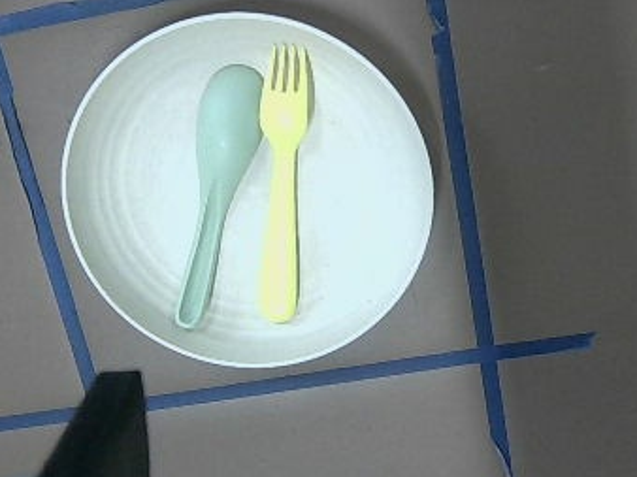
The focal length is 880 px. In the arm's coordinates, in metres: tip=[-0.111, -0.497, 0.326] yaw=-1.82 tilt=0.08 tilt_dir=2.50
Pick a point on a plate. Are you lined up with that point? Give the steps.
Plate: pixel (357, 229)
Where the gripper would land: (397, 91)
Error right in the picture: about -0.023 m
Error up in the picture: about -0.083 m
Picture right, in the arm's axes = (cos(yaw), sin(yaw)) = (cos(-1.82), sin(-1.82)) = (-0.247, -0.969)
Picture up, in the arm's axes = (-sin(yaw), cos(yaw)) = (0.969, -0.247)
Move = error right * picture right + error up * picture up = -0.023 * (-0.247, -0.969) + (-0.083) * (0.969, -0.247) = (-0.075, 0.043) m
Goal = tip + move = (-0.111, -0.497) + (-0.075, 0.043) = (-0.186, -0.454) m
Length of the move = sqrt((-0.075)^2 + 0.043^2) = 0.086 m
Lined up (within 0.02 m)? 0.086 >= 0.02, so no
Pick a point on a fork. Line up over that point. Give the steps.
Fork: pixel (281, 197)
Where the gripper would land: (397, 91)
Error right in the picture: about -0.063 m
Error up in the picture: about -0.061 m
Picture right, in the arm's axes = (cos(yaw), sin(yaw)) = (cos(-1.82), sin(-1.82)) = (-0.247, -0.969)
Picture up, in the arm's axes = (-sin(yaw), cos(yaw)) = (0.969, -0.247)
Move = error right * picture right + error up * picture up = -0.063 * (-0.247, -0.969) + (-0.061) * (0.969, -0.247) = (-0.044, 0.076) m
Goal = tip + move = (-0.111, -0.497) + (-0.044, 0.076) = (-0.155, -0.421) m
Length of the move = sqrt((-0.044)^2 + 0.076^2) = 0.088 m
Lined up already (within 0.02 m)? 0.088 >= 0.02, so no
